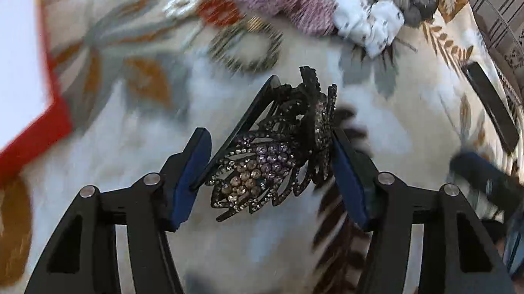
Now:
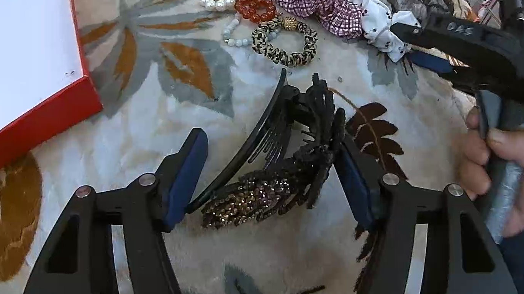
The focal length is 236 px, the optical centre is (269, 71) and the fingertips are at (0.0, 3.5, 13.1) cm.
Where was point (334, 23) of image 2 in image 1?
[303, 21]
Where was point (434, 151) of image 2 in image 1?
[411, 154]
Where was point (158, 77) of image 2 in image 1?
[121, 95]
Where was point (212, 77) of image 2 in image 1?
[170, 91]
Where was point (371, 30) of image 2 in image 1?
[343, 25]
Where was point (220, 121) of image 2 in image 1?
[178, 136]
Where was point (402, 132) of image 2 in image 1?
[375, 133]
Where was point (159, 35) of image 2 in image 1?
[121, 51]
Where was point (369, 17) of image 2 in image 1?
[340, 12]
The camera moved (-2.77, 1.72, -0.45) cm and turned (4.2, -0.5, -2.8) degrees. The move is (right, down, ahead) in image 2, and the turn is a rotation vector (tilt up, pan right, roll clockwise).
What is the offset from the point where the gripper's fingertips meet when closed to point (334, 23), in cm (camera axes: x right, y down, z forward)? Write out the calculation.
In image 1: (303, 21)
Lens distortion: too large to triangulate
Depth ~ 21.1 cm
Right of the camera ~ 6.1 cm
Down from the camera ~ -4.5 cm
Offset = (right, down, depth) - fingertips = (6.1, -4.5, 21.1) - (0.0, 3.5, 13.1) = (6.1, -8.0, 8.0) cm
Between the fingers? no
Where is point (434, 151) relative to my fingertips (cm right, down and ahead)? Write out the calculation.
In image 1: (411, 154)
Lens distortion: too large to triangulate
Depth ~ 15.9 cm
Right of the camera ~ 14.2 cm
Down from the camera ~ 7.0 cm
Offset = (right, down, depth) - fingertips = (14.2, 7.0, 15.9) - (0.0, 3.5, 13.1) = (14.2, 3.5, 2.8) cm
Between the fingers? no
